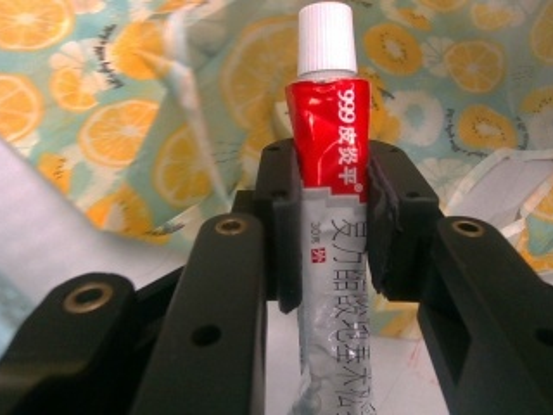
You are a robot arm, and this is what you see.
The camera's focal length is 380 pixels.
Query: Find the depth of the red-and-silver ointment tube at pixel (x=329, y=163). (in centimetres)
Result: roughly 9.6 centimetres
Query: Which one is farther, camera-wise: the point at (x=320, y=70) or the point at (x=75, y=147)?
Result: the point at (x=75, y=147)
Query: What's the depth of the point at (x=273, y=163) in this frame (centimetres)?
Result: roughly 9.9 centimetres
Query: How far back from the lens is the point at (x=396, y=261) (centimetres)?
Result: roughly 8.4 centimetres
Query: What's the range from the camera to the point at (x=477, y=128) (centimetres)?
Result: roughly 26.5 centimetres
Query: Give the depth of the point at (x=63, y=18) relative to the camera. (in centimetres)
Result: roughly 25.1 centimetres
